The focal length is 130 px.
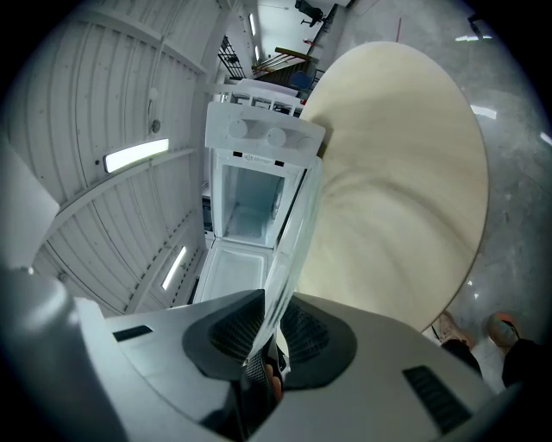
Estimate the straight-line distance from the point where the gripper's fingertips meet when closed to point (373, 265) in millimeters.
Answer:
115

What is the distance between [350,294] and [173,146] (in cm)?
347.5

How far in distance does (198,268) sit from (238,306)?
502.4cm

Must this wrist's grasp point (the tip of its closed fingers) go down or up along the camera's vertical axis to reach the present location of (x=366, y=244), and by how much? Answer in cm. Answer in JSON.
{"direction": "up", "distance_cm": 3.2}

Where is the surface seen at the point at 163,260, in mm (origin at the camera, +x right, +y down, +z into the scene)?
(-2393, 738, 2290)

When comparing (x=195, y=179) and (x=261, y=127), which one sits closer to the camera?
(x=261, y=127)

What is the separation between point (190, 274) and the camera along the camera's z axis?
12.459ft

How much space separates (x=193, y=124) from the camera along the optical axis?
242.2 centimetres

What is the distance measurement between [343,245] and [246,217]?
0.51 meters

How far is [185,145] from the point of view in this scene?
2.54m

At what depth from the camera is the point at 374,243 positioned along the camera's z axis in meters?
0.12

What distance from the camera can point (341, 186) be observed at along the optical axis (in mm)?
193

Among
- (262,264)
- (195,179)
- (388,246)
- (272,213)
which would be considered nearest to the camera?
(388,246)

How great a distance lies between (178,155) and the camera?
2241mm

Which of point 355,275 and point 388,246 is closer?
point 388,246

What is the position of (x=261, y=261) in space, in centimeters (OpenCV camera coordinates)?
(-4.4, 13.0, 47.5)

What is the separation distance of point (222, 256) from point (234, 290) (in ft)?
0.42

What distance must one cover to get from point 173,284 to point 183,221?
185.9cm

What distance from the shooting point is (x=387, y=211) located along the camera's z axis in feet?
0.36

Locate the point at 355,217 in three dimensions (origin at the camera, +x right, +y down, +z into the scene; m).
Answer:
(0.109, -0.012, 0.156)

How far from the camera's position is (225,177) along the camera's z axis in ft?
1.11

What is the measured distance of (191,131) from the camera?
2.52 m

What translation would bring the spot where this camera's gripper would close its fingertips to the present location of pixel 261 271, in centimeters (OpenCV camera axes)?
(-3.5, 10.7, 34.1)

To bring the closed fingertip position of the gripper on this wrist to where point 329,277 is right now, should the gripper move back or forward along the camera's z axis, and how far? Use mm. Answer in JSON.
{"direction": "forward", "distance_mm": 81}

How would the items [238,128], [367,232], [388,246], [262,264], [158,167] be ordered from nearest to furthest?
[388,246] → [367,232] → [238,128] → [262,264] → [158,167]

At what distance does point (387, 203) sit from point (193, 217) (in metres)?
4.41

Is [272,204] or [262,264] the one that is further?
[272,204]
